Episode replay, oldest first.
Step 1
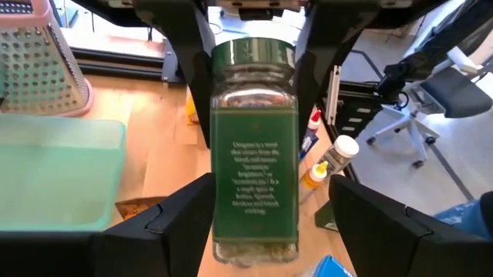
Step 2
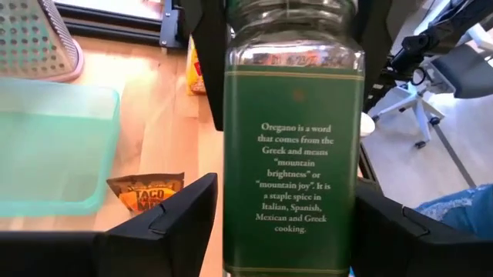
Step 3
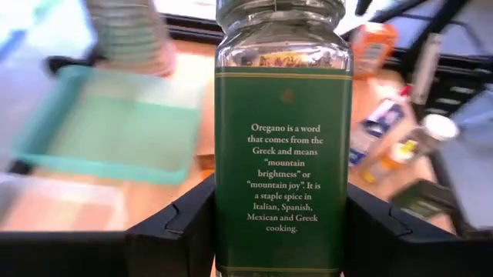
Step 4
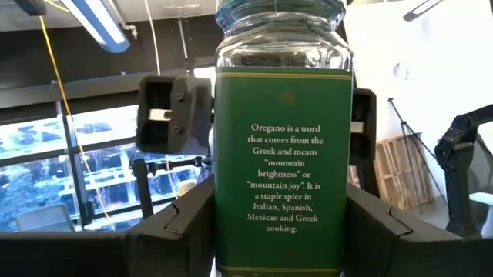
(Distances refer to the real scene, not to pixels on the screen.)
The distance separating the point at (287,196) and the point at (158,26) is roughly 149in.
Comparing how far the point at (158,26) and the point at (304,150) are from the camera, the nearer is the point at (304,150).
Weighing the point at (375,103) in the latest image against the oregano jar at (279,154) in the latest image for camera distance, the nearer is the oregano jar at (279,154) in the latest image.
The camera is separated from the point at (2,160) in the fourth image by 121in.
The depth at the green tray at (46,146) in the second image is 15in.
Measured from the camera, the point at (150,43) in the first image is 27in away.
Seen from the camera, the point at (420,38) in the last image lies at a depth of 112in.
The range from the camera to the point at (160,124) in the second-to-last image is 19in.
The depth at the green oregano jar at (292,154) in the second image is 3in.
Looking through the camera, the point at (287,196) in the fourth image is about 3in away.
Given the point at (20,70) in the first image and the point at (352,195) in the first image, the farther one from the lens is the point at (20,70) in the first image.
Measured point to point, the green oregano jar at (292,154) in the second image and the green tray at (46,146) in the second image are 17in apart.
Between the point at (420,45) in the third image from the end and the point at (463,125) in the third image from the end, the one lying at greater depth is the point at (463,125) in the third image from the end.
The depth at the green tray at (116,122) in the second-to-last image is 18in.
